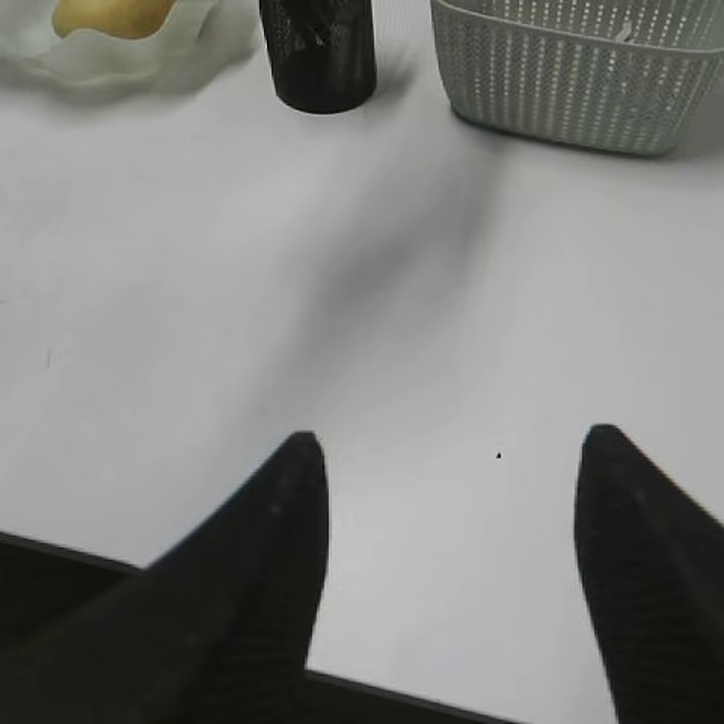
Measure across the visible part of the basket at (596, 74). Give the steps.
Real span ~ 17.8 cm
Edge pixels: (442, 77), (720, 77)
Span in pixels = 720 - 442 = 278 px
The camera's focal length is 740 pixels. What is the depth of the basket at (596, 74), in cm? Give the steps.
Distance from the camera = focal length * real span / span in pixels = 740 * 17.8 / 278 = 47.4 cm
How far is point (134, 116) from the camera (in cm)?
51.8
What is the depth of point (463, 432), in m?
0.372
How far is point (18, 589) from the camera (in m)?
0.318
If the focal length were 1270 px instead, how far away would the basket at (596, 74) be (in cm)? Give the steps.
Distance from the camera = focal length * real span / span in pixels = 1270 * 17.8 / 278 = 81.3 cm
